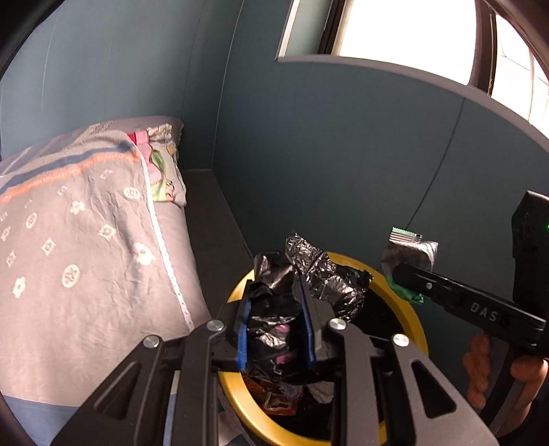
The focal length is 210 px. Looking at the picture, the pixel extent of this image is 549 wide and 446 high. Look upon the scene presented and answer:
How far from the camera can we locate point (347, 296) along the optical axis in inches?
5.22

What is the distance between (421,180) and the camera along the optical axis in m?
0.286

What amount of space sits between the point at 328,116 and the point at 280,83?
0.307 metres

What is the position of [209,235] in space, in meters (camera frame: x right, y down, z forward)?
(-0.339, 0.016, 1.061)

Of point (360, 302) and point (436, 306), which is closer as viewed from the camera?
point (360, 302)

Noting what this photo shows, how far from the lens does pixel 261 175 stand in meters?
0.833

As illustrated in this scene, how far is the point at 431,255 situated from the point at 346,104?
1.318ft

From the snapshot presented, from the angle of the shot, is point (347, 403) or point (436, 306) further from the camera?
point (436, 306)

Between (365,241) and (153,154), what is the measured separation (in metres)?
0.665

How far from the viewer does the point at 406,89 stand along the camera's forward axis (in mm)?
257

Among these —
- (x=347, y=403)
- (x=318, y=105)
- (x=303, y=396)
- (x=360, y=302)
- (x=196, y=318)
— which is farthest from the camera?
(x=318, y=105)

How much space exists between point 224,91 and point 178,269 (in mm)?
1354

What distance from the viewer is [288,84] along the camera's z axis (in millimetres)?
568

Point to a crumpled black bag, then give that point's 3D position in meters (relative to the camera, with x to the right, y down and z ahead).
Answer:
(292, 309), at (0.009, 0.039, 0.102)

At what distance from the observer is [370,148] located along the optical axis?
36.8 cm

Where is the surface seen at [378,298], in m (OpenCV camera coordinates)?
(0.160, 0.100, 0.284)

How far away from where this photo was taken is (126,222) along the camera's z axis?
0.317m

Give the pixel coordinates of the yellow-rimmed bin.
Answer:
(417, 329)

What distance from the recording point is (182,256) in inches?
14.01

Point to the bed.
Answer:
(86, 240)
